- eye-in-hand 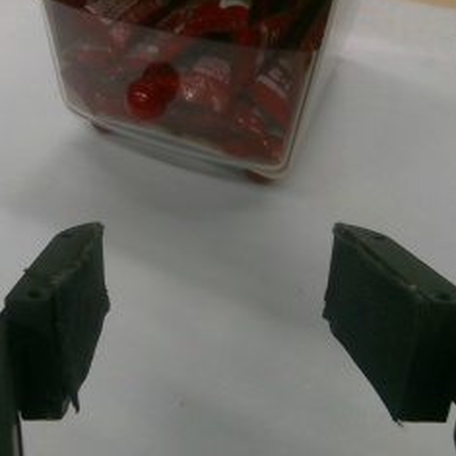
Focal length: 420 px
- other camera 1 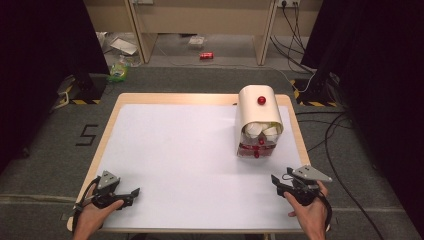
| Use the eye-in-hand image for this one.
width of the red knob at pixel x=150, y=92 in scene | 17 mm. |
